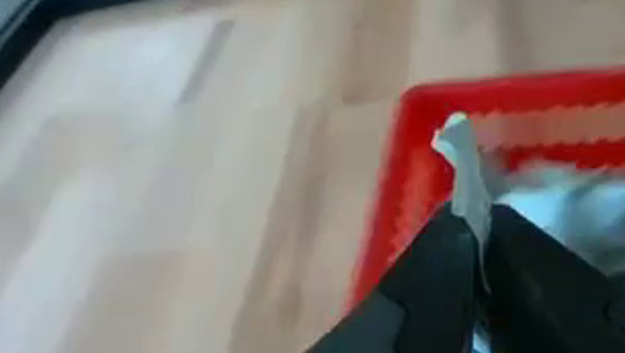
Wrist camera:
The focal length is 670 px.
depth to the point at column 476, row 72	306 millimeters
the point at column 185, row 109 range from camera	367 millimeters
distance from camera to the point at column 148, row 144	355 millimeters
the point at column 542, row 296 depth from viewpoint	71 millimeters
